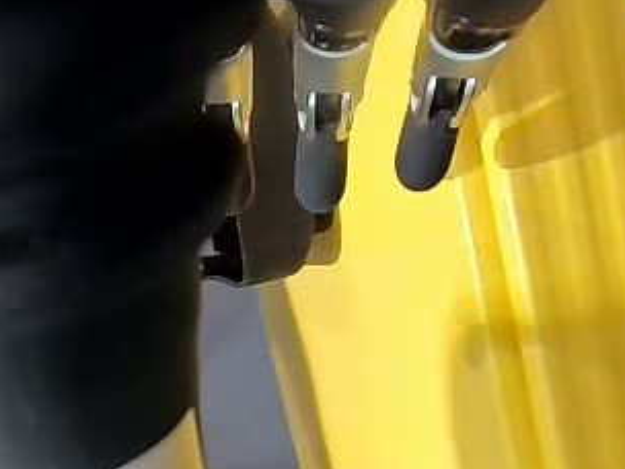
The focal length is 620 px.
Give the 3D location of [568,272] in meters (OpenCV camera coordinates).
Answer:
(0.053, 0.008, 0.131)

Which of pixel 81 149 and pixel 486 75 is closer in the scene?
pixel 81 149

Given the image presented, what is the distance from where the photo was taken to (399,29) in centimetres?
20.2

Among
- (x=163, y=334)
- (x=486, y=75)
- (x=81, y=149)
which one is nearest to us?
(x=81, y=149)

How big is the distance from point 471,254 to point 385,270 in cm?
9.4

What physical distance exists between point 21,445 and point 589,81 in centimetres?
12.1

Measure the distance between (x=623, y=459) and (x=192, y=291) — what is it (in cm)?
11.0

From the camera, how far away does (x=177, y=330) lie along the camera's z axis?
77 millimetres

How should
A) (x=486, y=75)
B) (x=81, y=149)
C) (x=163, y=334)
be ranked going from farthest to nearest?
1. (x=486, y=75)
2. (x=163, y=334)
3. (x=81, y=149)

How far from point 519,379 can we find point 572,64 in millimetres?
66

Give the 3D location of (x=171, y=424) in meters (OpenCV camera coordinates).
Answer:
(-0.021, 0.028, 0.088)

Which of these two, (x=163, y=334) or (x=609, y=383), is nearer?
(x=163, y=334)

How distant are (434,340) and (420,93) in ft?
0.28

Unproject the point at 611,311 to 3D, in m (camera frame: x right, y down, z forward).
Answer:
(0.062, 0.016, 0.131)

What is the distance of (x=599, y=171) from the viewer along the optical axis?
13.2cm

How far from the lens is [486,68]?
0.12 metres

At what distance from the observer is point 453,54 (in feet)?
0.37

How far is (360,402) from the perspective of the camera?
1.029 ft

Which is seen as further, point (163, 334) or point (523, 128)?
point (523, 128)

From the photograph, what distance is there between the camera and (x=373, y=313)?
278 mm

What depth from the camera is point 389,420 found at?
0.26 meters

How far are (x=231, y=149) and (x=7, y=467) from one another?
0.176 feet

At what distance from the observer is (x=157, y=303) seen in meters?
0.07
